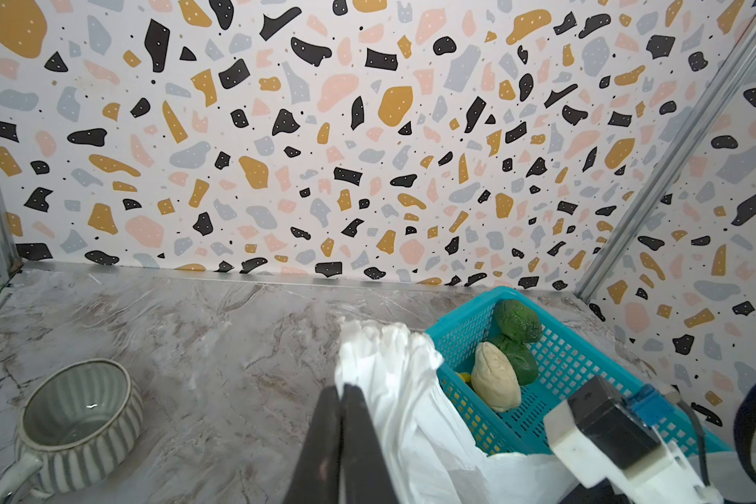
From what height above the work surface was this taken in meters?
0.432
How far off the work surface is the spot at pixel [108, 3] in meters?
0.371
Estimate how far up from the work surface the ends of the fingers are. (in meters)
0.344
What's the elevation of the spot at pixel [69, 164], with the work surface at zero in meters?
0.158
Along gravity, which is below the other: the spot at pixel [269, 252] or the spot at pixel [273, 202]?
spot at pixel [269, 252]
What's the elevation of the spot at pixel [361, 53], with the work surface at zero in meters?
0.385
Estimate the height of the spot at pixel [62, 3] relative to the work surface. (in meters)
0.360
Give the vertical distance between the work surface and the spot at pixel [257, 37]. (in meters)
0.372
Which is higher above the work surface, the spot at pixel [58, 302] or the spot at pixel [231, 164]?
spot at pixel [231, 164]
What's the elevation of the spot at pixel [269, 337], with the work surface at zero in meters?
0.000
